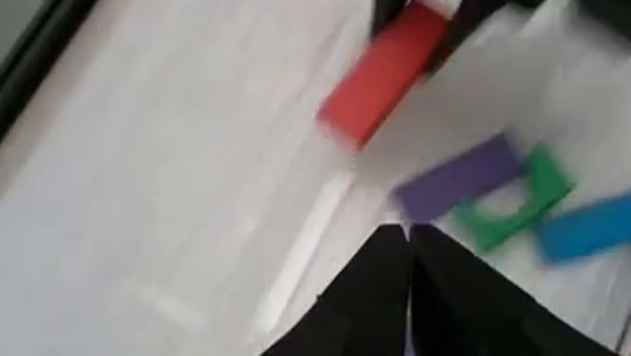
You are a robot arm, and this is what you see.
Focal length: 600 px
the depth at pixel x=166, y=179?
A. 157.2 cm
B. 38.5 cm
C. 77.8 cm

B. 38.5 cm

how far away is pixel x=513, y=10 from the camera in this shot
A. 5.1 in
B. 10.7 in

B. 10.7 in

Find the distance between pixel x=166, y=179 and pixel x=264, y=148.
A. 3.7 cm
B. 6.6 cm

B. 6.6 cm

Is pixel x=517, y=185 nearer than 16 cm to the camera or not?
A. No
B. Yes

A. No

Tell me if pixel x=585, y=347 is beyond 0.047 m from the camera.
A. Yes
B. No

A. Yes

